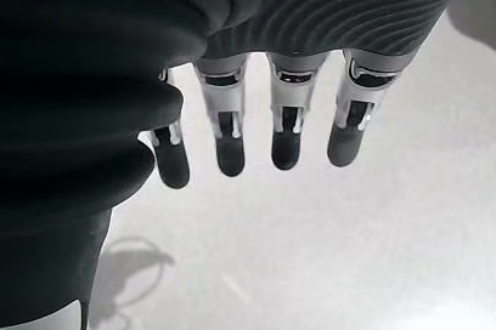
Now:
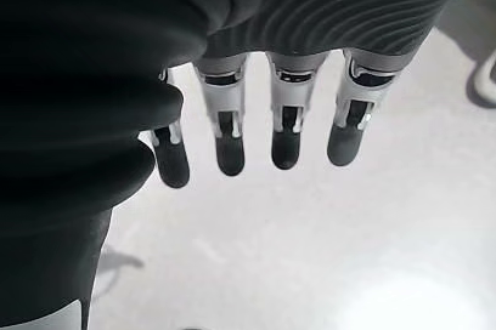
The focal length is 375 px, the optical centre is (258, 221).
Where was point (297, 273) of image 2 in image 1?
[340, 317]
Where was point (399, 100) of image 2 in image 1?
[459, 132]
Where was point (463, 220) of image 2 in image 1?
out of view
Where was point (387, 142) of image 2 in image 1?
[445, 179]
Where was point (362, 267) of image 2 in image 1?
[414, 316]
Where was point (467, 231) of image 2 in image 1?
out of view
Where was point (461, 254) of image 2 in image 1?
out of view
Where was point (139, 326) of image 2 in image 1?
out of view
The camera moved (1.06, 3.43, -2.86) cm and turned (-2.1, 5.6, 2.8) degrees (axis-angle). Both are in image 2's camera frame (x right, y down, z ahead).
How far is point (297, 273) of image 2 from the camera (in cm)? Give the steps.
Match in image 1: (340, 317)
Lens distortion: small
Without the rotation = (340, 317) rotated by (2.1, -5.6, -2.8) degrees = (306, 298)
Parallax in y = 298 - 273 = 25 px
Pixels from centre = 298 - 221 = 77 px
Depth = (focal length * move down - pixels from centre * move ahead) / parallax = (375 * 3.43 - 77 * (-2.86)) / 25 = (1286.25 - (-220.22)) / 25 = 1506.47 / 25 = 60.3 cm
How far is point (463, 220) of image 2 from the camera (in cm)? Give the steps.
Match in image 1: out of view, so can't triangulate
Depth by eye ~ 61.5 cm
